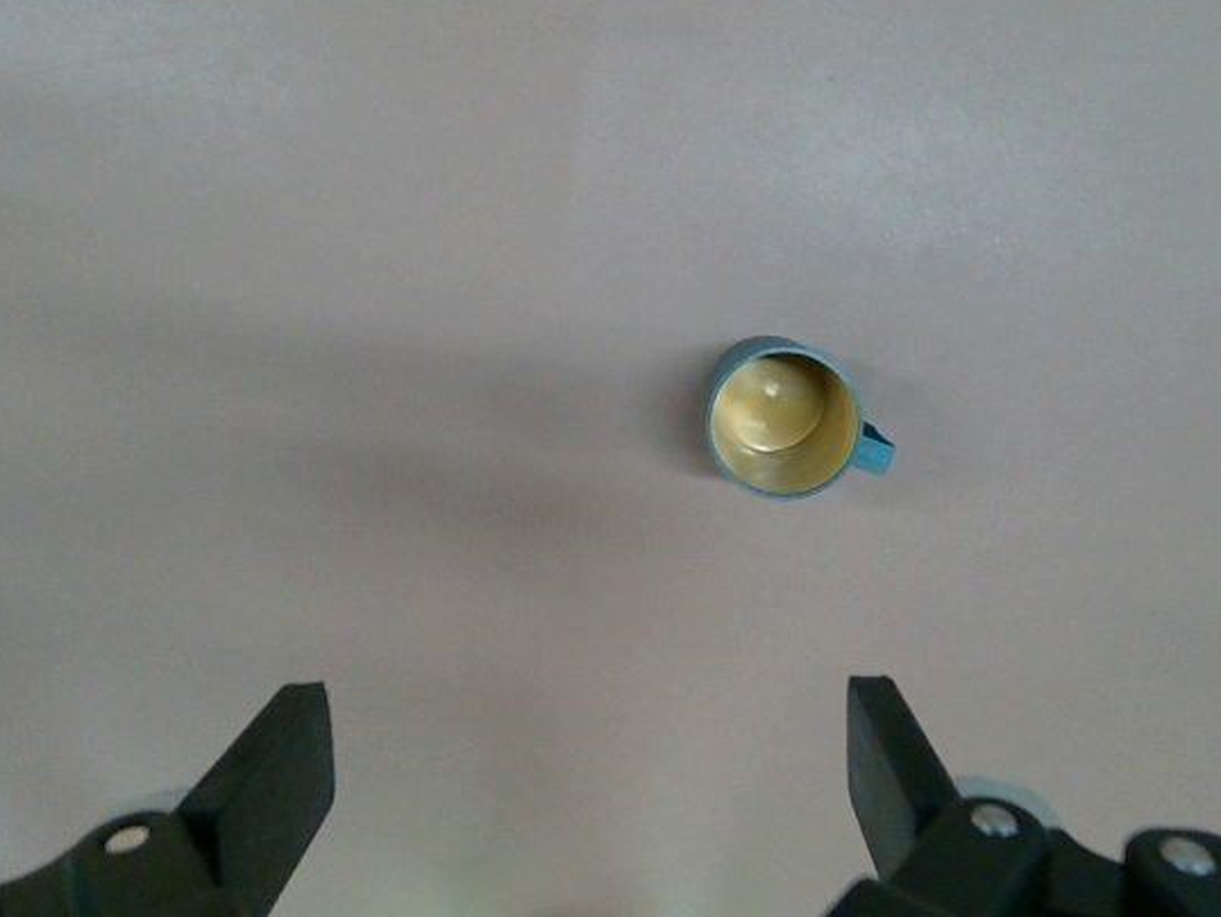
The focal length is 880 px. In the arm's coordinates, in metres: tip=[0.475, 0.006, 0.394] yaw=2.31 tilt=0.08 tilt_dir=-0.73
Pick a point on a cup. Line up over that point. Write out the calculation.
Cup: pixel (786, 416)
Where the gripper would land: (673, 392)
Gap right in the picture ≈ 0.071 m
Gap up in the picture ≈ -0.014 m
Picture right, in the arm's axes = (cos(yaw), sin(yaw)) = (cos(2.31), sin(2.31)) = (-0.674, 0.739)
Picture up, in the arm's axes = (-sin(yaw), cos(yaw)) = (-0.739, -0.674)
Move = gap right * picture right + gap up * picture up = 0.071 * (-0.674, 0.739) + (-0.014) * (-0.739, -0.674) = (-0.038, 0.062) m
Target = tip + move = (0.475, 0.006) + (-0.038, 0.062) = (0.437, 0.068) m
Distance to move = sqrt((-0.038)^2 + 0.062^2) = 0.073 m
Lined up before the move (within 0.02 m)? 0.073 >= 0.02, so no
